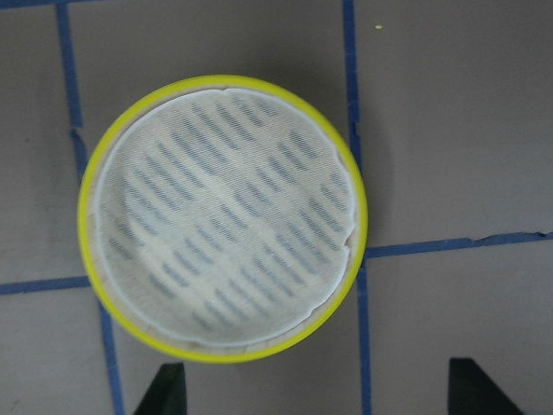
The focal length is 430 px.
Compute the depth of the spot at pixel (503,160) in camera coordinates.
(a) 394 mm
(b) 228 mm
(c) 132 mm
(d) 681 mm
a
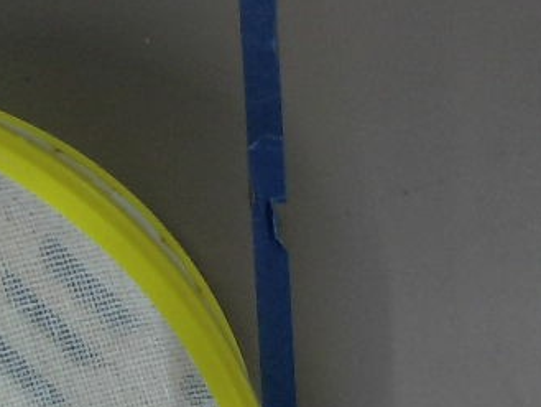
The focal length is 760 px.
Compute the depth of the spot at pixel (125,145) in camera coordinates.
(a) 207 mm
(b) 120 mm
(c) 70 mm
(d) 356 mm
a
